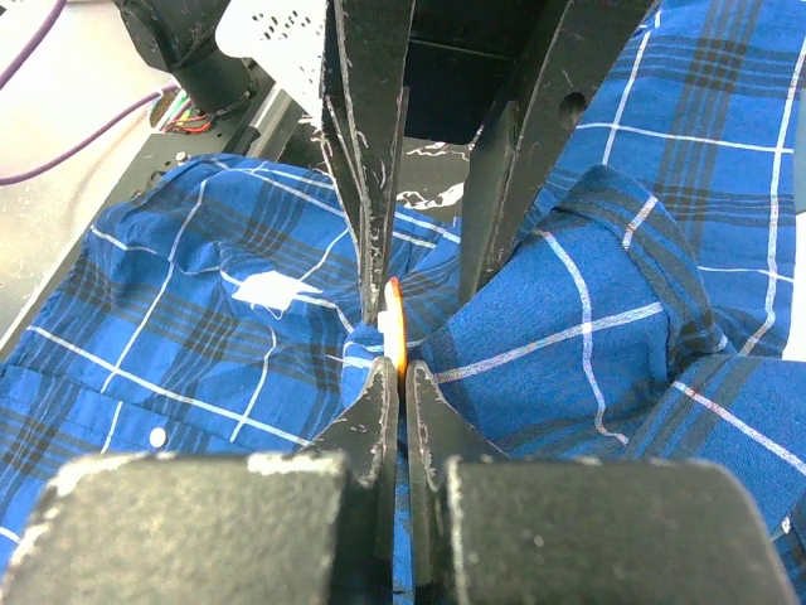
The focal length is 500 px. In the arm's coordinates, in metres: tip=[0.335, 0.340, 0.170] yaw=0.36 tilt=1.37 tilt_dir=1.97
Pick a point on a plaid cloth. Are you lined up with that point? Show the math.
Plaid cloth: at (608, 343)
Going straight down, the gripper lands at: (402, 372)
Gap right in the picture ≈ 0.068 m
Gap up in the picture ≈ 0.015 m
Picture right, in the arm's axes = (cos(yaw), sin(yaw)) = (cos(0.36), sin(0.36)) = (0.936, 0.352)
Picture up, in the arm's axes = (-sin(yaw), cos(yaw)) = (-0.352, 0.936)
Move = gap right × picture right + gap up × picture up = 0.068 × (0.936, 0.352) + 0.015 × (-0.352, 0.936) = (0.058, 0.038) m
Goal = tip + move = (0.335, 0.340) + (0.058, 0.038) = (0.393, 0.378) m
Length of the move = √(0.058² + 0.038²) = 0.069 m
Lined up (within 0.02 m)? 0.069 ≥ 0.02, so no
